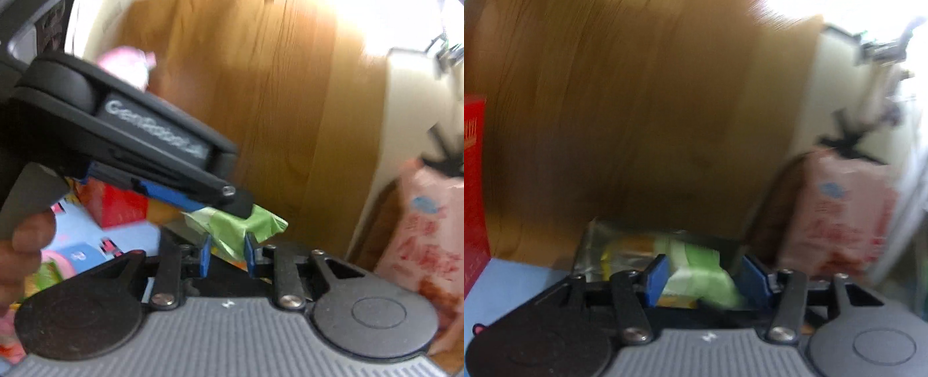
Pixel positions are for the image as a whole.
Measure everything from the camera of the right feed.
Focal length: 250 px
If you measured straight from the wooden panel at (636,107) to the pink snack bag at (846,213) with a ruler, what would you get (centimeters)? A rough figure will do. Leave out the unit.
30

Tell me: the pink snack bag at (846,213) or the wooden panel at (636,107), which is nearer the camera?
wooden panel

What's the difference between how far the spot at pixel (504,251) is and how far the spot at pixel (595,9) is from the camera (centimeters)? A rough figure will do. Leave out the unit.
6

